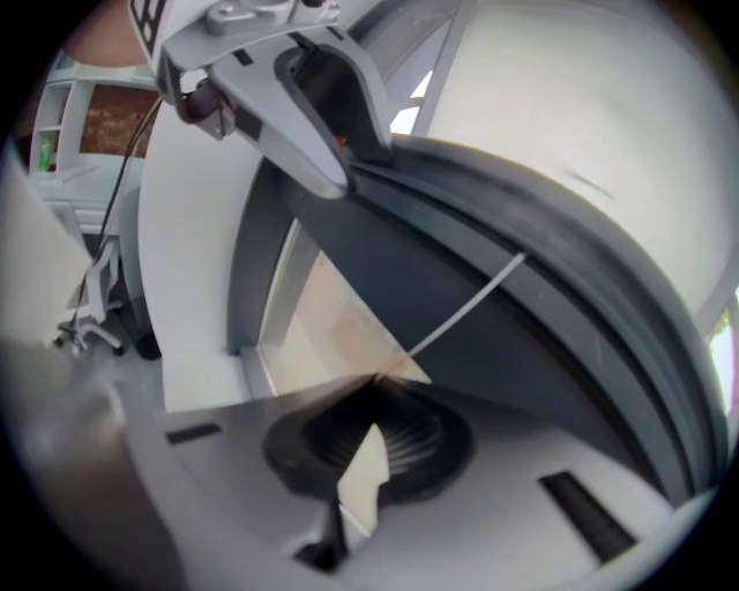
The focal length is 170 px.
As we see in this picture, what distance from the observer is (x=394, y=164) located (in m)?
0.107

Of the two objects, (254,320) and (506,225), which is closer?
(506,225)

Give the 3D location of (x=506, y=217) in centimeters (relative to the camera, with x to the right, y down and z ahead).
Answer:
(6.2, -3.4, 6.5)

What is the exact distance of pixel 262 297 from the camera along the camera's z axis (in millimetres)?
499

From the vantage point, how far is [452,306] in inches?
3.49

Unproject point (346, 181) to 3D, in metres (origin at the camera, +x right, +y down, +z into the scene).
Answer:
(-0.015, -0.061, 0.088)

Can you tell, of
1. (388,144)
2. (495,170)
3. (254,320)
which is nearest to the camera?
(495,170)

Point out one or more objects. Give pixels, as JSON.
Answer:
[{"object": "thin white cord", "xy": [462, 311]}]

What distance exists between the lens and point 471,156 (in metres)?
0.072

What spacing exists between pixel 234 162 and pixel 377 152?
1.234ft

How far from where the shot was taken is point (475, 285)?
0.080m

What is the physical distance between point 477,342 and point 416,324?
3.8 centimetres

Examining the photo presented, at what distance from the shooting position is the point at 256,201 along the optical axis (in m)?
0.324

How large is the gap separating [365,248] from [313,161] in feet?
0.239

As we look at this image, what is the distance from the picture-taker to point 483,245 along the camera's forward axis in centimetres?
7.3

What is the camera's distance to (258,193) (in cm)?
31.4

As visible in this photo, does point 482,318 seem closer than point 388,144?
Yes

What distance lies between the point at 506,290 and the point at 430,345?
0.174 ft
